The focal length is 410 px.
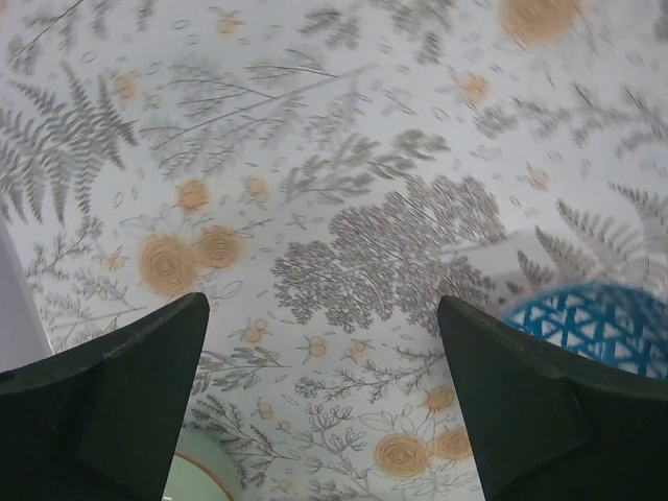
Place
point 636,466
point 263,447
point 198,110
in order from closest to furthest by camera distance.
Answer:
point 636,466 → point 198,110 → point 263,447

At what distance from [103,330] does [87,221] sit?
0.084m

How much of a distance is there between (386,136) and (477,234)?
0.083 metres

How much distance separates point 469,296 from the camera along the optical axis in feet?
0.873

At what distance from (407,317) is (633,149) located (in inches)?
6.49

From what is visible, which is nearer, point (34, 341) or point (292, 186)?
point (292, 186)

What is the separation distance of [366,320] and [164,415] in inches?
7.21

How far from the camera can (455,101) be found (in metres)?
0.239

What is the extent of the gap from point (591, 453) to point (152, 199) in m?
0.278

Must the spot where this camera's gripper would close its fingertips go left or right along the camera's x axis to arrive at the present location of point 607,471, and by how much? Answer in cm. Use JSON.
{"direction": "right", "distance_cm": 4.6}

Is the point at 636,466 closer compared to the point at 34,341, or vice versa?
the point at 636,466

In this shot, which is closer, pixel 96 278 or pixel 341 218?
pixel 341 218

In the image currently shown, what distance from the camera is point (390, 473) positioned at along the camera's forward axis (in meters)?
0.307

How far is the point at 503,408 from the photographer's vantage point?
9.6cm

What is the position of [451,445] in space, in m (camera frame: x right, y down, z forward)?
(0.091, 0.138, 0.294)

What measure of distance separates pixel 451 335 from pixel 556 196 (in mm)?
156

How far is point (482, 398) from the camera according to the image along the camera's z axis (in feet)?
0.359

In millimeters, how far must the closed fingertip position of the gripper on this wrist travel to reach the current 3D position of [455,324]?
47

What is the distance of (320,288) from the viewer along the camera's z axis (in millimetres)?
279

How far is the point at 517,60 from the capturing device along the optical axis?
0.230 m

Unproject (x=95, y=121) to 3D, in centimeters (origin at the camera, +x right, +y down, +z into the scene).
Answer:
(-15.5, -8.9, 27.3)

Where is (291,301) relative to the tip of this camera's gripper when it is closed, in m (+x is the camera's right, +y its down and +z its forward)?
(-0.022, 0.014, 0.135)

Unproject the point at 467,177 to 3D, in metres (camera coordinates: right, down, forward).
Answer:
(0.086, -0.046, 0.249)

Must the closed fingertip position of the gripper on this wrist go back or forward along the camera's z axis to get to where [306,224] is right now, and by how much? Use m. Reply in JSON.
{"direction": "forward", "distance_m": 0.120}

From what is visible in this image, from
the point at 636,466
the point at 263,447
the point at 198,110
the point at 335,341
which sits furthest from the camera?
the point at 263,447

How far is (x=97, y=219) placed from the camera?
0.290 m

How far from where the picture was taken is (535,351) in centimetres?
9.2
